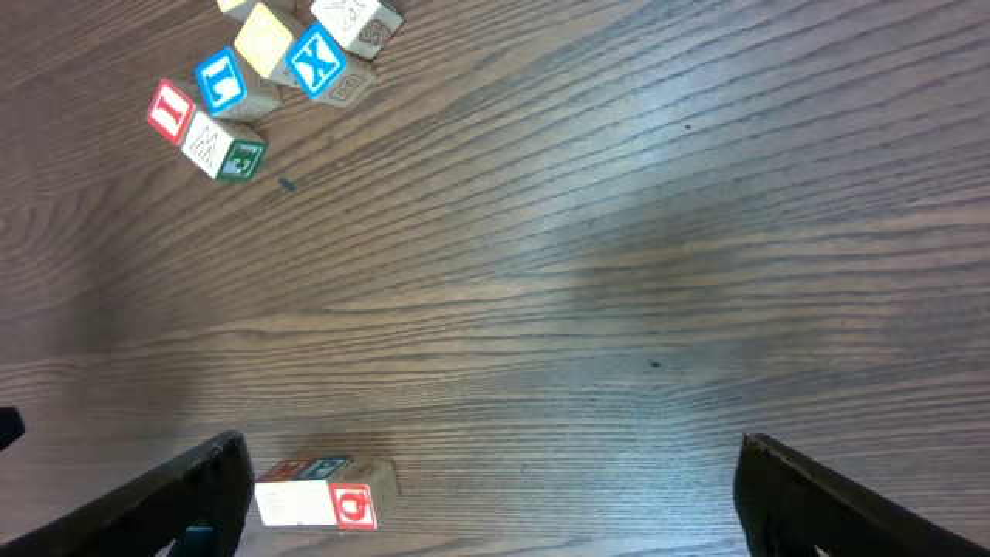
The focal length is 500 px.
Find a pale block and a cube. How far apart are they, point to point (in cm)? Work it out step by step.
Pale block: at (269, 33), depth ≈ 27.1 cm
Cube: at (334, 76), depth ≈ 26.5 cm
Offset in the image plane ≈ 4.6 cm
Depth offset = 27.1 - 26.5 = 0.6 cm
Straight-line distance = √(offset in the image plane² + depth offset²) = √(4.6² + 0.6²) = 4.6 cm
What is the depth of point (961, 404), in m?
0.227
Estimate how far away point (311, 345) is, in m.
0.334
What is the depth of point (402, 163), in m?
0.293
